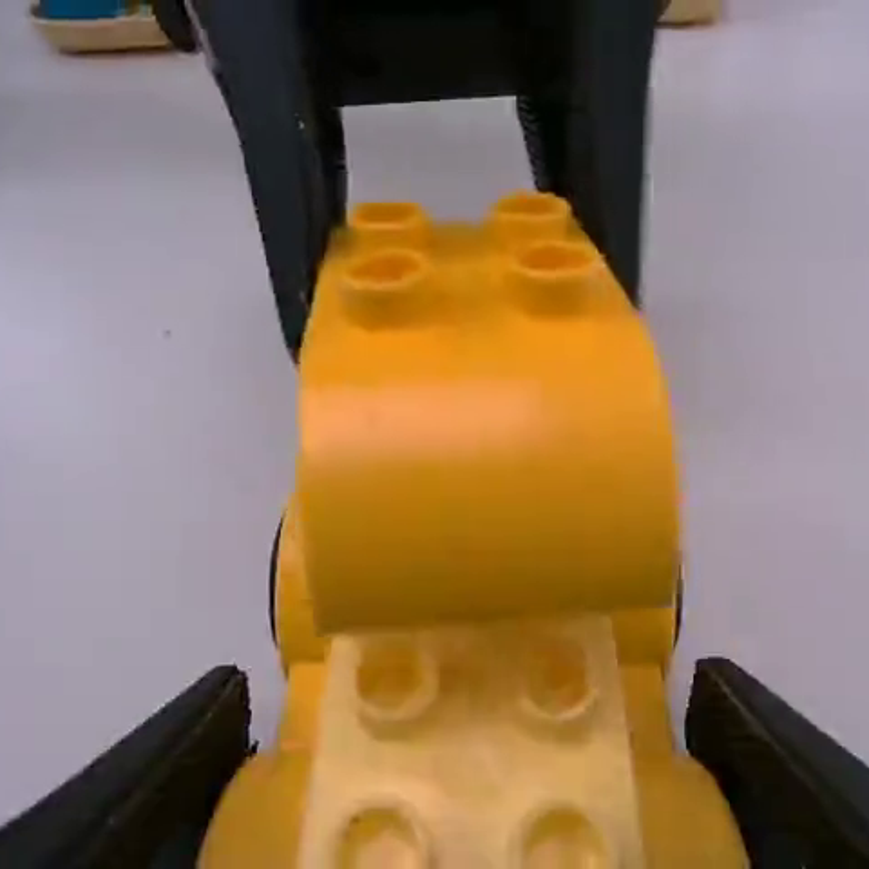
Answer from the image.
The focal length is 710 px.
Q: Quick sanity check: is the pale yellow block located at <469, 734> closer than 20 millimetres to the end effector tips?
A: No.
